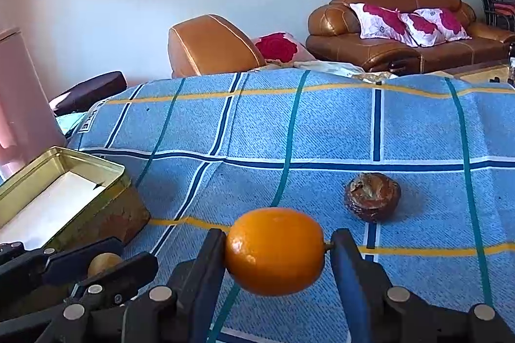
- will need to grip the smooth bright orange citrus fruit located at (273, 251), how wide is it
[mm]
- 37 mm.
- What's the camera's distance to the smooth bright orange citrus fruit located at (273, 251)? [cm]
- 10.1 cm.
